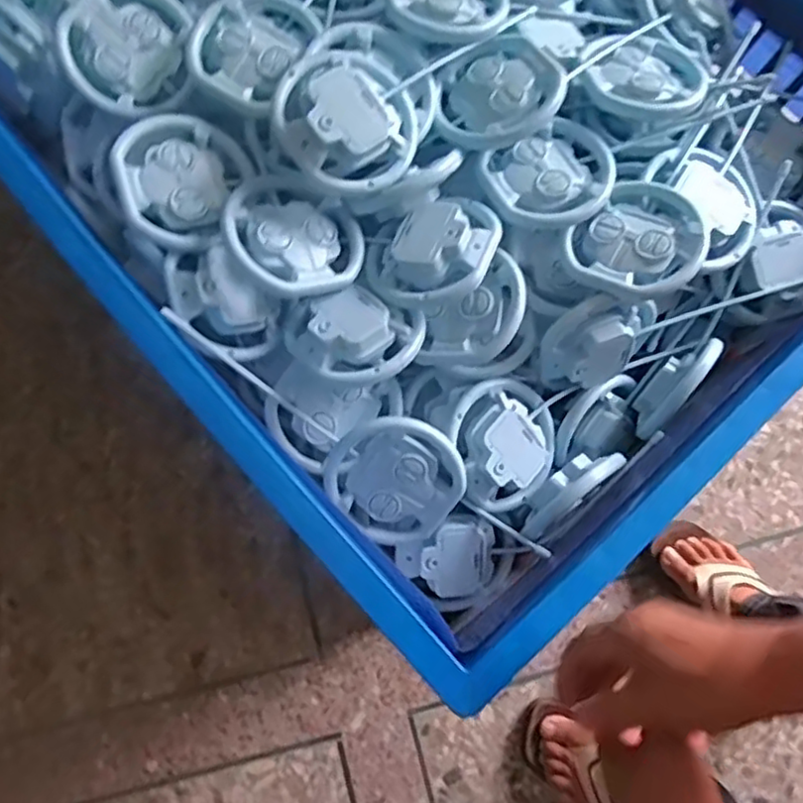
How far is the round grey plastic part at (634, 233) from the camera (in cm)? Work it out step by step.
Endpoints: (560, 240), (710, 240)
Real size: about 12.0 cm
Apparent size = 710 - 560 = 150 px
Focal length: about 660 px
Depth = focal length * real size / apparent size = 660 * 12.0 / 150 = 52.8 cm
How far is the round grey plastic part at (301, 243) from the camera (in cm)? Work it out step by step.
Endpoints: (221, 236), (363, 236)
Real size: about 11.1 cm
Apparent size = 363 - 221 = 142 px
Depth = focal length * real size / apparent size = 660 * 11.1 / 142 = 51.6 cm
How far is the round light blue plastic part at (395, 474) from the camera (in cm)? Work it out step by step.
Endpoints: (346, 434), (440, 526)
Real size: about 10.4 cm
Apparent size = sqrt((440 - 346)^2 + (526 - 434)^2) = 132 px
Depth = focal length * real size / apparent size = 660 * 10.4 / 132 = 52.0 cm
